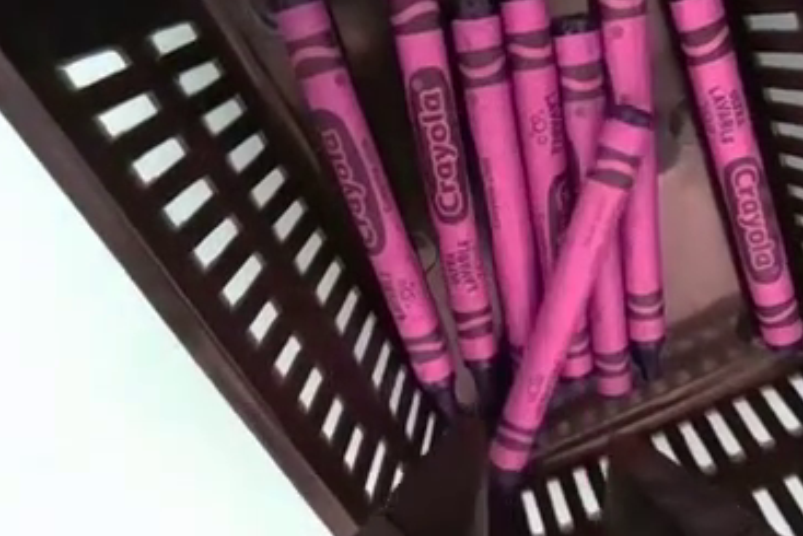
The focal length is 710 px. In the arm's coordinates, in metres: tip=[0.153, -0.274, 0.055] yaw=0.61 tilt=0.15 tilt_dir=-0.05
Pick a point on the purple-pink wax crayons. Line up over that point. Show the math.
Purple-pink wax crayons: at (528, 156)
Spot straight below the gripper: (515, 362)
Error right in the picture ≈ 0.003 m
Error up in the picture ≈ 0.039 m
Picture right, in the arm's axes = (cos(yaw), sin(yaw)) = (cos(0.61), sin(0.61)) = (0.820, 0.573)
Picture up, in the arm's axes = (-sin(yaw), cos(yaw)) = (-0.573, 0.820)
Move = error right * picture right + error up * picture up = 0.003 * (0.820, 0.573) + 0.039 * (-0.573, 0.820) = (-0.020, 0.034) m
New position = tip + move = (0.153, -0.274) + (-0.020, 0.034) = (0.133, -0.240) m
Distance to move = sqrt((-0.020)^2 + 0.034^2) = 0.039 m
Lined up already (within 0.02 m)? 0.039 >= 0.02, so no
